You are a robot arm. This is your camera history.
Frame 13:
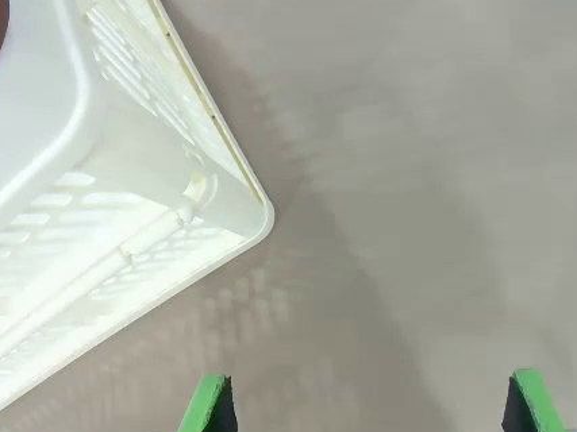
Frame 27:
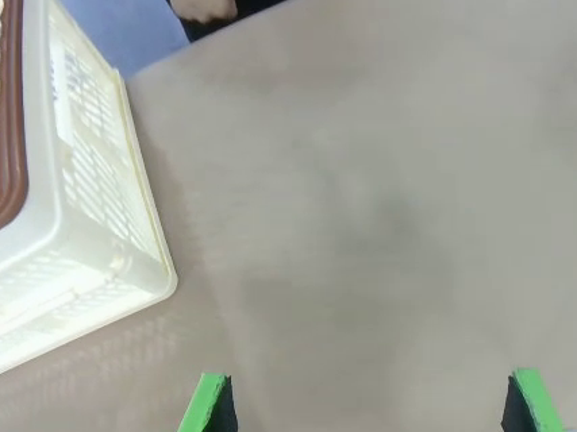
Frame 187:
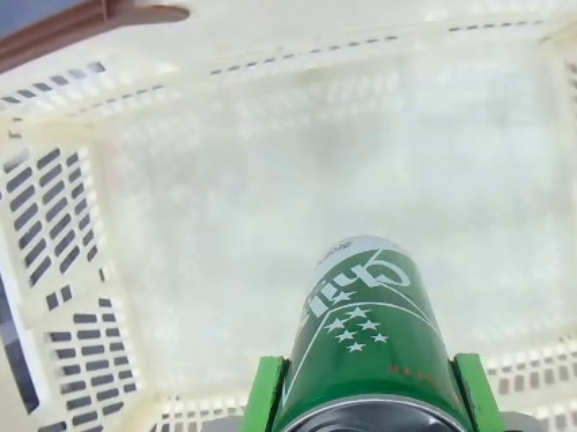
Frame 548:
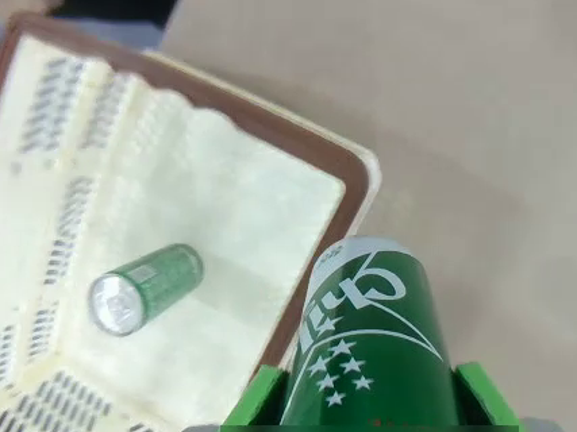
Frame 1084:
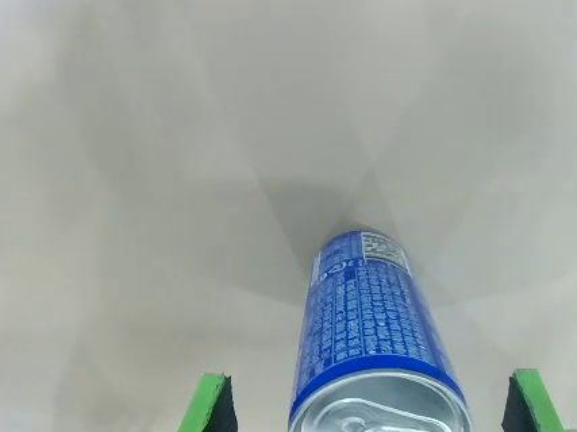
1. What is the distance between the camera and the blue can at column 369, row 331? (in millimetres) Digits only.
135
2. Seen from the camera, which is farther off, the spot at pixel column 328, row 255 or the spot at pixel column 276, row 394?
spot at pixel column 276, row 394
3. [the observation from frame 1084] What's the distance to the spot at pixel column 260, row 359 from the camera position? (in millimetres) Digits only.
263
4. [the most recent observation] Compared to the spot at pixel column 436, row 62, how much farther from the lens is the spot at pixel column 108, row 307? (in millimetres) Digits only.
48
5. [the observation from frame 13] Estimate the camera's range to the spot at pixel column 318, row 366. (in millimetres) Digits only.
249
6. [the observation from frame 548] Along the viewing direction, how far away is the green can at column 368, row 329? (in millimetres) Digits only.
123
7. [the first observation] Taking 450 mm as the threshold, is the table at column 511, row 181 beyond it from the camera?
no
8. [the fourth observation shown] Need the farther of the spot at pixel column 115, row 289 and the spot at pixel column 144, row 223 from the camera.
spot at pixel column 144, row 223
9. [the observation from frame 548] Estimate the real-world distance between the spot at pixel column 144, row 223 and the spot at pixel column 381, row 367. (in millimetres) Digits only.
415
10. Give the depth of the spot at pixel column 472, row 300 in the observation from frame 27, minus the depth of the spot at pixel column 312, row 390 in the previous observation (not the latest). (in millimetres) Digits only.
241
